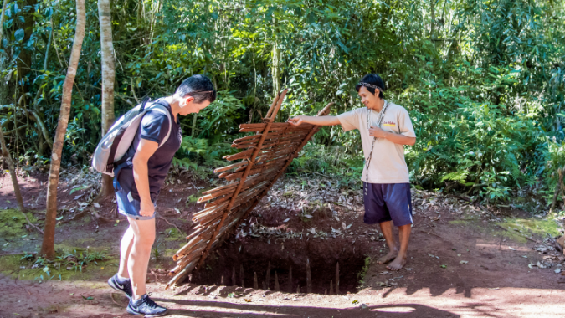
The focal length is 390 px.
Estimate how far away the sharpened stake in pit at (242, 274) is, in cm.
478.9
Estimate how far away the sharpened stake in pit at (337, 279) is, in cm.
462.5
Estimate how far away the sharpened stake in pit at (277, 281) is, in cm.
467.8
